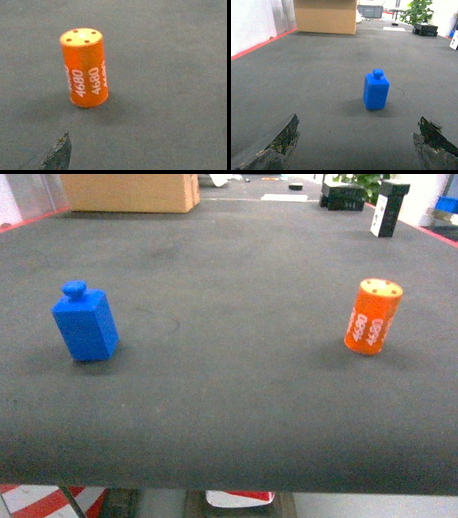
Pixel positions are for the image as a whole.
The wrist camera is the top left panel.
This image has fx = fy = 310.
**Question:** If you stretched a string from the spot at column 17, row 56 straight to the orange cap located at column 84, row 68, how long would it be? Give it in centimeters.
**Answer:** about 19.5 cm

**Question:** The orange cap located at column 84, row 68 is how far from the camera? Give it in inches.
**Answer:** about 13.3 in

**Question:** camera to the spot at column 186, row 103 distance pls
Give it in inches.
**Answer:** about 14.2 in

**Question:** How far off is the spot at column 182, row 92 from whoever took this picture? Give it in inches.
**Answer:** about 15.0 in

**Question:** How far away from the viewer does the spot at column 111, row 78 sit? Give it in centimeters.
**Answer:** about 41.9 cm

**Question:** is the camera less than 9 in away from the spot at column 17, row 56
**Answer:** no

